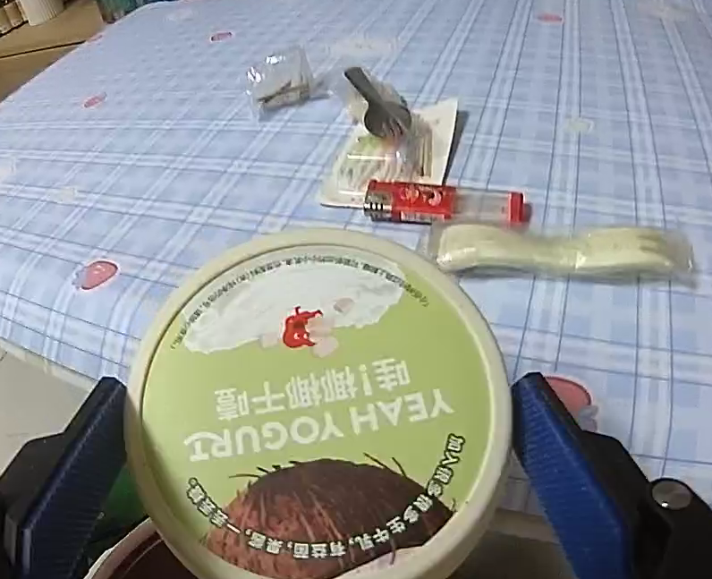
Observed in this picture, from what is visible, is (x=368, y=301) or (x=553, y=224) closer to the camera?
(x=368, y=301)

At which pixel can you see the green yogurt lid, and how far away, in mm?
(318, 423), 108 mm

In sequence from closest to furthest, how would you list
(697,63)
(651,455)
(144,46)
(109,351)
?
(651,455), (109,351), (697,63), (144,46)

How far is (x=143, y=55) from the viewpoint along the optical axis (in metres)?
0.57

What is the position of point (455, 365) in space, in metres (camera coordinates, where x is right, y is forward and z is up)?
(0.021, 0.112, -0.016)

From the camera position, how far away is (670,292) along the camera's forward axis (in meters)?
0.23

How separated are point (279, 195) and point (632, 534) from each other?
0.943 ft

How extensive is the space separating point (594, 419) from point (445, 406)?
119mm

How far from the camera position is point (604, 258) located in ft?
0.76

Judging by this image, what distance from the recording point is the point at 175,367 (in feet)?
0.37

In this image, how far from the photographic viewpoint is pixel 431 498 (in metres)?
0.10

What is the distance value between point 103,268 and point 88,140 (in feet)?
0.65

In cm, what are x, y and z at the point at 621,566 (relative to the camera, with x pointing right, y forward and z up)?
(3.9, 6.7, -4.1)

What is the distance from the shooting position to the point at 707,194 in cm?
26.9

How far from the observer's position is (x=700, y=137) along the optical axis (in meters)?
0.31

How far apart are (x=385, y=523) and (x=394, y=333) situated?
0.04m

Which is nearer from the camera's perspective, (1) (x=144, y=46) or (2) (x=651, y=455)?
(2) (x=651, y=455)

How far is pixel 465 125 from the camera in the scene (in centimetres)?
34.9
